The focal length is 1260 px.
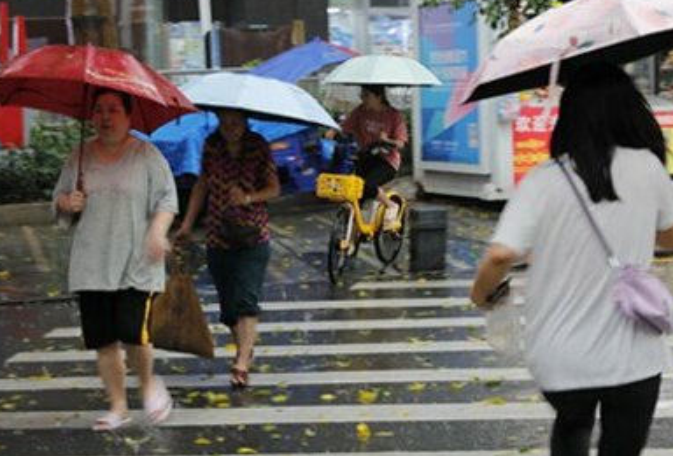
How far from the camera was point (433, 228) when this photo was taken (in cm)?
1159

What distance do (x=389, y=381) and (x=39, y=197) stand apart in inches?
340

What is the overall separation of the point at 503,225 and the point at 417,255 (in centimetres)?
783

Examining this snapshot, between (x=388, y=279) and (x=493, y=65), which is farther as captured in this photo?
(x=388, y=279)

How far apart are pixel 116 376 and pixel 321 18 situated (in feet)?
56.4

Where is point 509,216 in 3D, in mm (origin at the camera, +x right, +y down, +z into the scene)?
(516, -34, 3763)

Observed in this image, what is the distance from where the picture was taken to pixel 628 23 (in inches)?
150

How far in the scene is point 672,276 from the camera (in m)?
11.0

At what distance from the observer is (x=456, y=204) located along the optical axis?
16.0m

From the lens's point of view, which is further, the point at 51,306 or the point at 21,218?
the point at 21,218

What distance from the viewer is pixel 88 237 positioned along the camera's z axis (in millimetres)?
6407

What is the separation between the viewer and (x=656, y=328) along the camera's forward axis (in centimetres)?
372

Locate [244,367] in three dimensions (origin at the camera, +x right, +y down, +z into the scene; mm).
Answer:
(-546, 827, 7525)

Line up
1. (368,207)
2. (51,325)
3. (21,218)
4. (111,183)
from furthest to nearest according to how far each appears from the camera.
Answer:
1. (21,218)
2. (368,207)
3. (51,325)
4. (111,183)

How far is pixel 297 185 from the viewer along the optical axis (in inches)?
613

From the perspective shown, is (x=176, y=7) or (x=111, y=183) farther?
(x=176, y=7)

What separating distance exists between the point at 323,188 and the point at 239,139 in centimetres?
375

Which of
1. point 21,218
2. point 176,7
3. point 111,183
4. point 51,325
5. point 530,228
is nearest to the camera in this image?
point 530,228

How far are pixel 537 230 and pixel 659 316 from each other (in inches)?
17.1

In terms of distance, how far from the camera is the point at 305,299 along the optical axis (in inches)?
417

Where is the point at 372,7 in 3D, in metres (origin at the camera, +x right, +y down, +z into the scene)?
(0.72, -4.38, 25.09)

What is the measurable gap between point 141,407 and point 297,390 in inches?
36.5

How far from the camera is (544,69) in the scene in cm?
401
